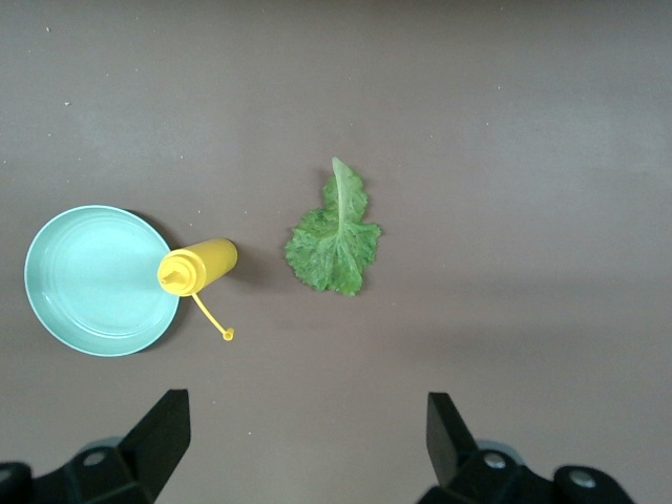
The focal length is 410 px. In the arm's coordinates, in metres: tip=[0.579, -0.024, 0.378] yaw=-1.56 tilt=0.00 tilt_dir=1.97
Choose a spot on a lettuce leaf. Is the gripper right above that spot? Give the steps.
Lettuce leaf: pixel (336, 236)
Going straight down, the gripper lands at: (328, 266)
Offset right in the picture ≈ 0.010 m
Offset up in the picture ≈ 0.040 m
Picture right, in the arm's axes = (cos(yaw), sin(yaw)) = (cos(-1.56), sin(-1.56)) = (0.011, -1.000)
Picture up, in the arm's axes = (-sin(yaw), cos(yaw)) = (1.000, 0.011)
Move = offset right · picture right + offset up · picture up = 0.010 · (0.011, -1.000) + 0.040 · (1.000, 0.011) = (0.040, -0.010) m
Target = tip + move = (0.579, -0.024) + (0.040, -0.010) = (0.619, -0.034) m
Distance to move = √(0.040² + (-0.010)²) = 0.041 m
Lined up (within 0.02 m)? 0.041 ≥ 0.02, so no
